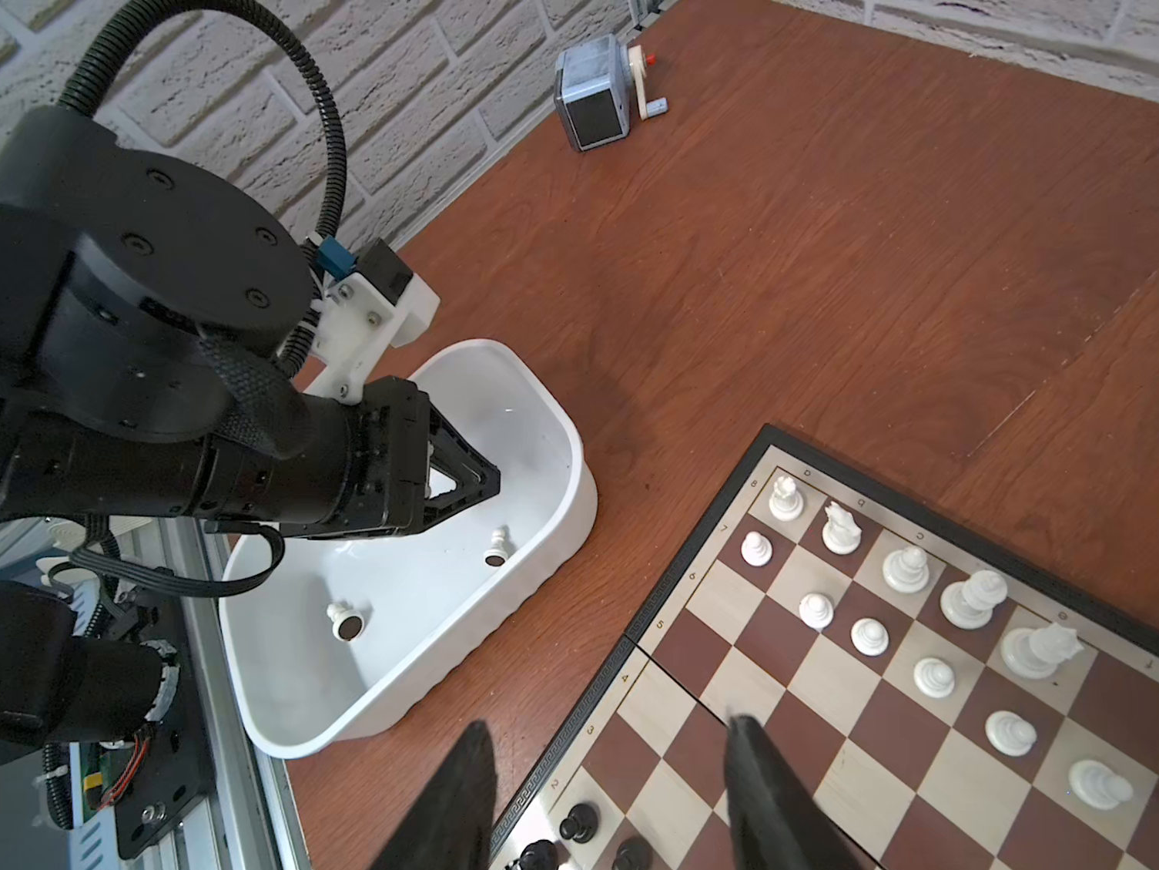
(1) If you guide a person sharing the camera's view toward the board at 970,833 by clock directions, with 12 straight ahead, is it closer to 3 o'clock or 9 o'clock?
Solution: 3 o'clock
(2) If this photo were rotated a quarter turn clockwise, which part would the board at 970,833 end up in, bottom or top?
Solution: bottom
